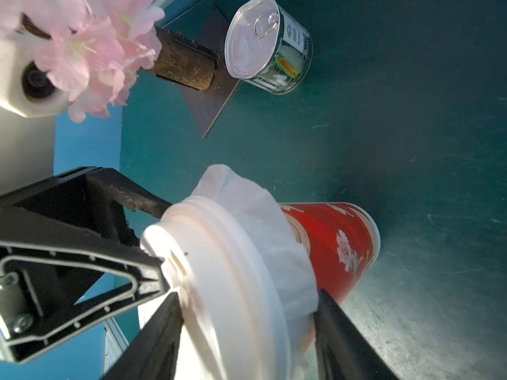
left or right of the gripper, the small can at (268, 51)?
Right
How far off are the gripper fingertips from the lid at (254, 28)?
Approx. 24.1 cm
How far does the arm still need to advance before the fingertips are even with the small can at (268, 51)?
Approx. 18.9 cm
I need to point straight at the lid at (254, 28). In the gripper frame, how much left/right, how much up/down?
Right by 1.1 cm; up by 11.1 cm
